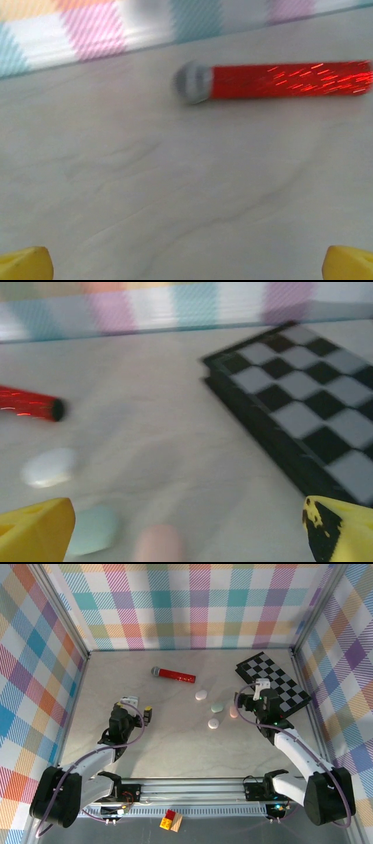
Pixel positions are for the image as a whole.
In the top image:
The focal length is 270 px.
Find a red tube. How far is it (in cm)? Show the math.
Position in the image: (278, 80)
Edge pixels: (275, 64), (275, 97)
Apparent size = 97 - 64 = 33 px
Real size ~ 3.9 cm
Distance = focal length * real size / apparent size = 270 * 3.9 / 33 = 31.9 cm
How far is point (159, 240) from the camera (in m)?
0.227
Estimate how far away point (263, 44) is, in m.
0.437
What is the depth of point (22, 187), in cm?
28.5
